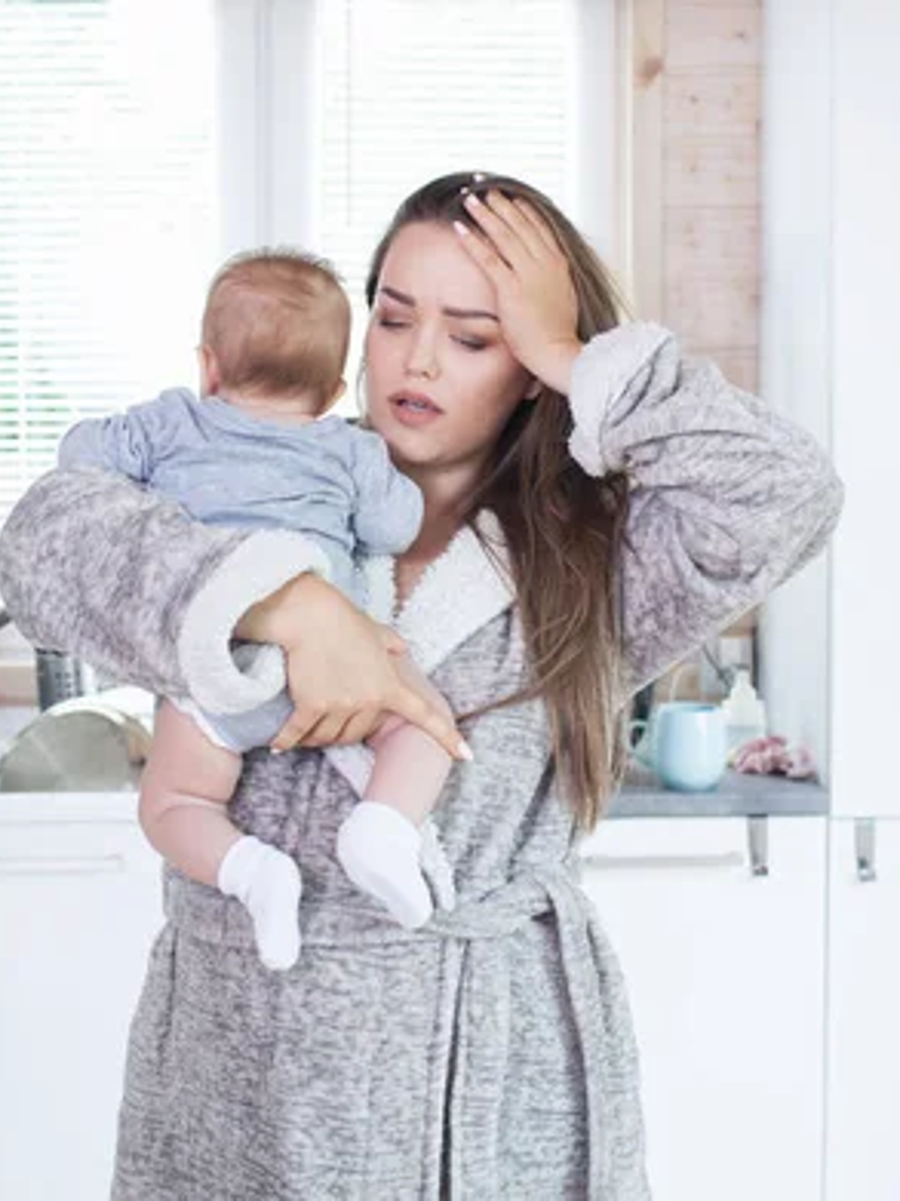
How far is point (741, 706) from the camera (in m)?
3.03
